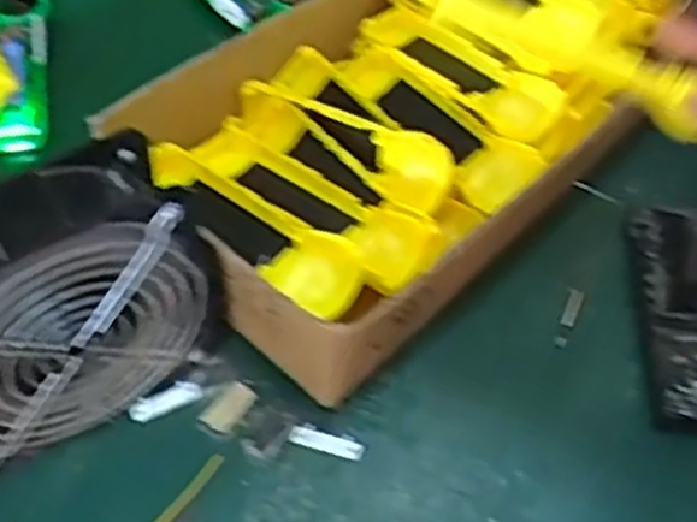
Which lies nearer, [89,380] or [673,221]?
[89,380]

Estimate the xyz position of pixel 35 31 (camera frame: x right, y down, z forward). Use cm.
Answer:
(-24.8, -18.2, 70.1)

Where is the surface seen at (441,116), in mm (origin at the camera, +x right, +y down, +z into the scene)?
(64, -100, 610)

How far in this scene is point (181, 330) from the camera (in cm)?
48.2

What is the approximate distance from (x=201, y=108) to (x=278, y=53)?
0.238ft

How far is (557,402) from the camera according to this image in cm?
53.5

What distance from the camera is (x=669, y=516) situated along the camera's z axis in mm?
492

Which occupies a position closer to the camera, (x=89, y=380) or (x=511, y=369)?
(x=89, y=380)

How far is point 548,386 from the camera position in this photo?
54.0cm

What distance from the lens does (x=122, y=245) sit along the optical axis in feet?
1.37

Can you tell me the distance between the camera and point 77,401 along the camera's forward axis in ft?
1.56

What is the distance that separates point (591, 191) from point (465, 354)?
0.562 ft

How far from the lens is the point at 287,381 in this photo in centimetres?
52.1

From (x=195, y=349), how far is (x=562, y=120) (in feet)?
0.94

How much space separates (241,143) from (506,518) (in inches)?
11.24

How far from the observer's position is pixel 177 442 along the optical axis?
1.649 feet

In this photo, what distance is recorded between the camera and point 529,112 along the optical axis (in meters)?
0.58

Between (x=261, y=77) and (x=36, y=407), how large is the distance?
0.28m

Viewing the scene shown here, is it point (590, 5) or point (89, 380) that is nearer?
point (89, 380)

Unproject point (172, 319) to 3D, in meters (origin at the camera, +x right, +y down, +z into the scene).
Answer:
(-0.092, 0.030, 0.473)

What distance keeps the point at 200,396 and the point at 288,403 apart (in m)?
0.05
